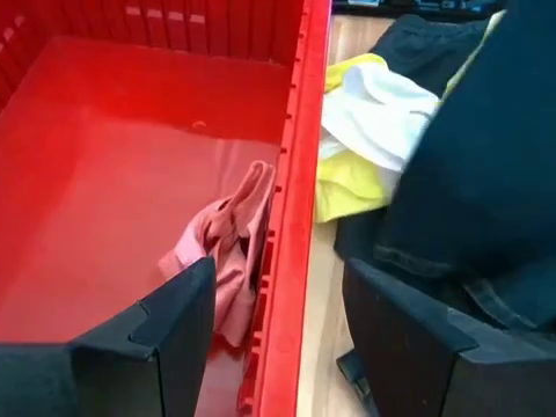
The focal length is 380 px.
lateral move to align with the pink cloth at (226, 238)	3 cm left
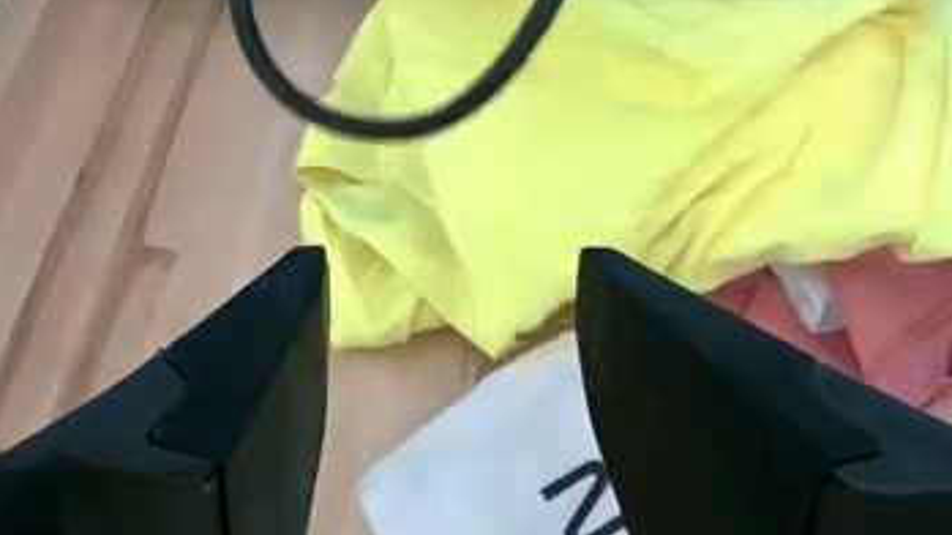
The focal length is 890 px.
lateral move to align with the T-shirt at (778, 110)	18 cm right
